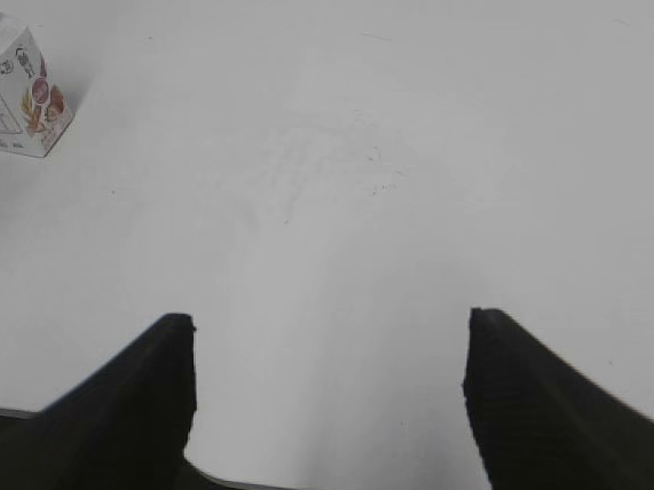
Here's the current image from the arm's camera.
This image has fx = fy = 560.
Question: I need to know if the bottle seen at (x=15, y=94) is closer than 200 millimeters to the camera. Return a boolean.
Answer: false

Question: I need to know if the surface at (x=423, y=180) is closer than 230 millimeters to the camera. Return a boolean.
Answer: false

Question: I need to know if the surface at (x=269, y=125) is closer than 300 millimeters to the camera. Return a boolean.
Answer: false

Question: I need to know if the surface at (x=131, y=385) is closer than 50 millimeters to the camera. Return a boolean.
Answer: false

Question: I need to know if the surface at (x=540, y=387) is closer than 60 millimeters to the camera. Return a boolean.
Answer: false

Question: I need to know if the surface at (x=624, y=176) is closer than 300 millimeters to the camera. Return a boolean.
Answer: false

